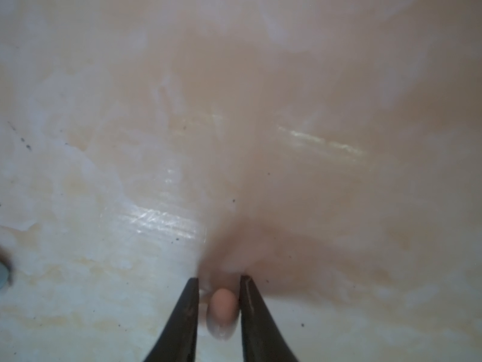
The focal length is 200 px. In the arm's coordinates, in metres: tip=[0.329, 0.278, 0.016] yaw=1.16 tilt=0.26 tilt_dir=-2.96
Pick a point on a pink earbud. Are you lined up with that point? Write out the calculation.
Pink earbud: pixel (221, 308)
Spot straight below the gripper: (218, 290)
Error right in the picture: about 0.003 m
Error up in the picture: about -0.003 m
Picture right, in the arm's axes = (cos(yaw), sin(yaw)) = (cos(1.16), sin(1.16)) = (0.399, 0.917)
Picture up, in the arm's axes = (-sin(yaw), cos(yaw)) = (-0.917, 0.399)
Move = error right * picture right + error up * picture up = 0.003 * (0.399, 0.917) + (-0.003) * (-0.917, 0.399) = (0.004, 0.002) m
Goal = tip + move = (0.329, 0.278) + (0.004, 0.002) = (0.333, 0.280) m
Distance to move = sqrt(0.004^2 + 0.002^2) = 0.004 m
Lined up (within 0.02 m)? 0.004 < 0.02, so yes
